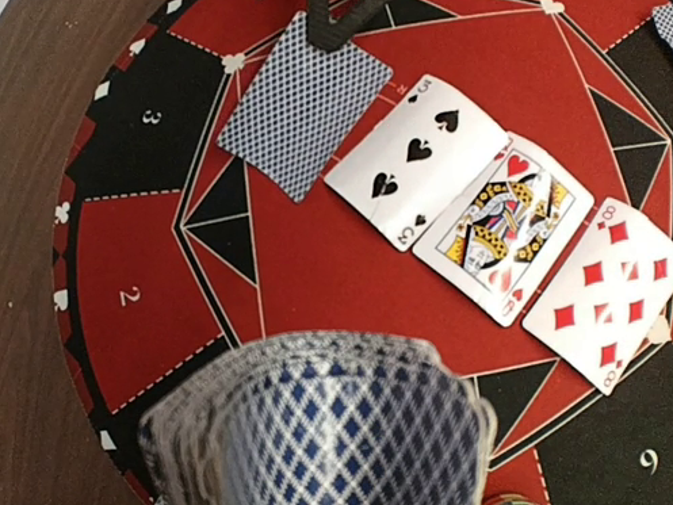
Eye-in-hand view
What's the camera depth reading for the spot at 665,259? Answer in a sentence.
Measured from the camera, the spot at 665,259 is 19.3 centimetres away.
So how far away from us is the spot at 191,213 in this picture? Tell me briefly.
The spot at 191,213 is at a depth of 24.9 centimetres.
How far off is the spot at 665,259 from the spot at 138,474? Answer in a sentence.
Taking depth into account, the spot at 138,474 and the spot at 665,259 are 30.8 centimetres apart.
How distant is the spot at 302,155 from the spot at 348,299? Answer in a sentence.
The actual distance between the spot at 348,299 and the spot at 302,155 is close to 7.9 centimetres.
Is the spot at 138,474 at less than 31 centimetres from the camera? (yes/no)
yes
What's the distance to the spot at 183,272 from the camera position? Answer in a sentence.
The spot at 183,272 has a depth from the camera of 24.2 centimetres.
